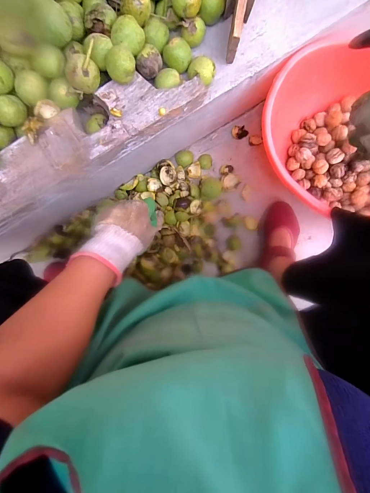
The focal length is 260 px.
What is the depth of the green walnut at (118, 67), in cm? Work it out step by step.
Opposite edges: (120, 44), (120, 84)
Actual size ≈ 5.8 cm
Apparent size = 84 - 44 = 40 px
Depth = focal length * actual size / apparent size = 260 * 5.8 / 40 = 37.7 cm
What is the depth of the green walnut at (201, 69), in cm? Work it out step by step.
Opposite edges: (189, 65), (214, 75)
Actual size ≈ 4.7 cm
Apparent size = sqrt((214 - 189)^2 + (75 - 65)^2) = 27 px
Depth = focal length * actual size / apparent size = 260 * 4.7 / 27 = 45.3 cm
